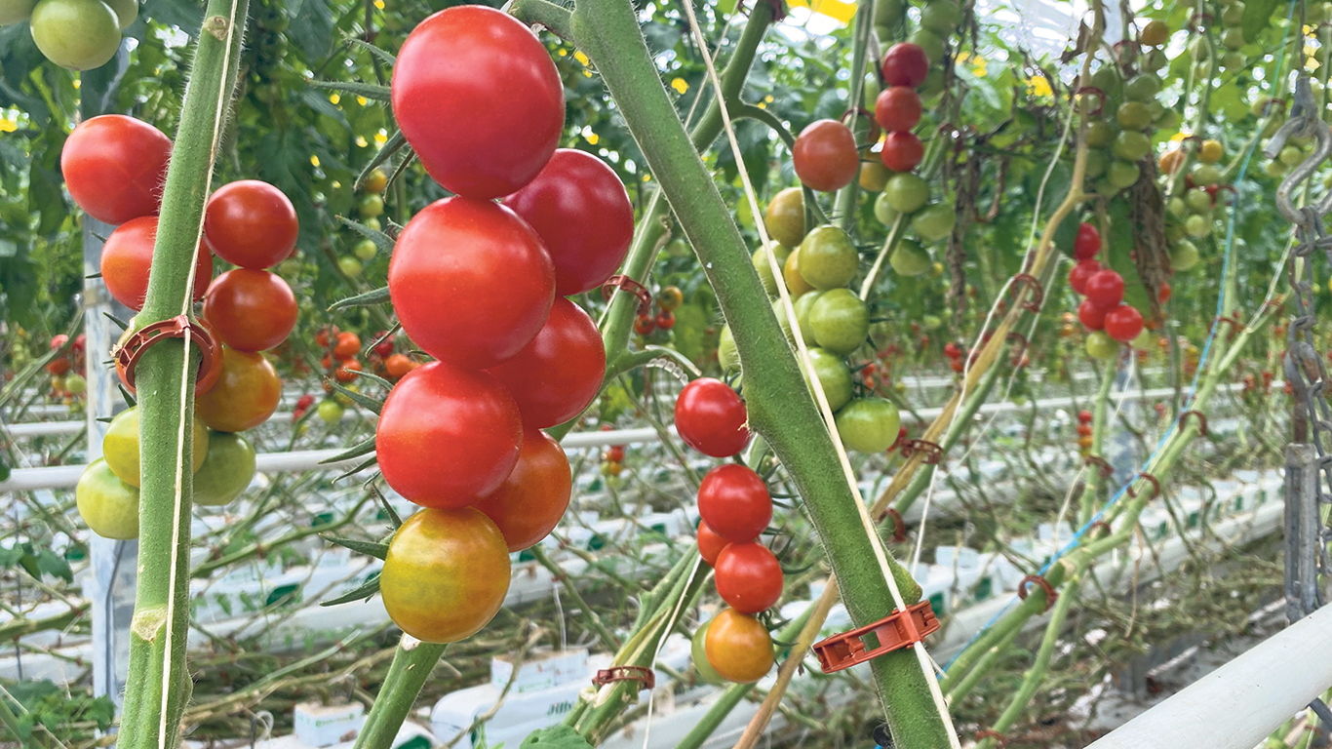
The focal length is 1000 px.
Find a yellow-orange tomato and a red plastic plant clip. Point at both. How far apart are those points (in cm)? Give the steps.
Yellow-orange tomato: pixel (445, 574), depth ≈ 23.2 cm
Red plastic plant clip: pixel (883, 632), depth ≈ 23.0 cm
Gap across the image ≈ 10.2 cm
Depth gap = 23.2 - 23.0 = 0.2 cm
Distance = √(gap across the image² + depth gap²) = √(10.2² + 0.2²) = 10.2 cm
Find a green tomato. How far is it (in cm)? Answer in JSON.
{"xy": [130, 446], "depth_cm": 27.7}
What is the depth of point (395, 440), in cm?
23.1
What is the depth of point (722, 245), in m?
0.229
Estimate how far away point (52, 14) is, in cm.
34.0
